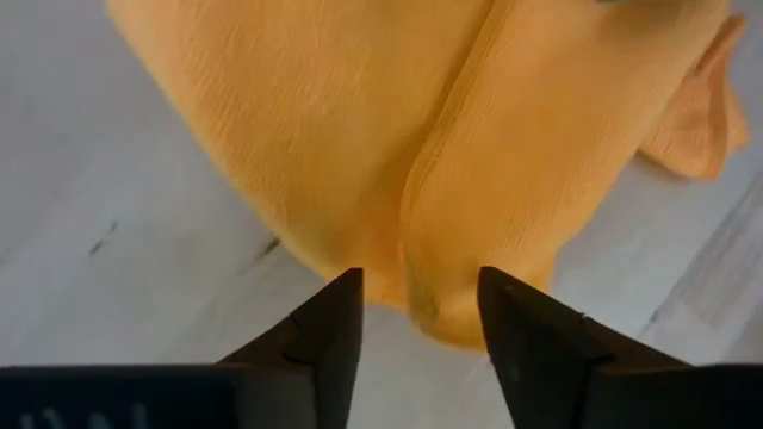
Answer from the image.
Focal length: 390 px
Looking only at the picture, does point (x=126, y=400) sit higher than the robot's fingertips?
No.
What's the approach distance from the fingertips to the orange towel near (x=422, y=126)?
1.1 inches or so.
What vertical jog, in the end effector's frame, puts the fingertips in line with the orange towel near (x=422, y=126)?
Move the gripper 1.6 inches up.
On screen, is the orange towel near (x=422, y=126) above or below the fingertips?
In the picture, the orange towel near (x=422, y=126) is above the fingertips.
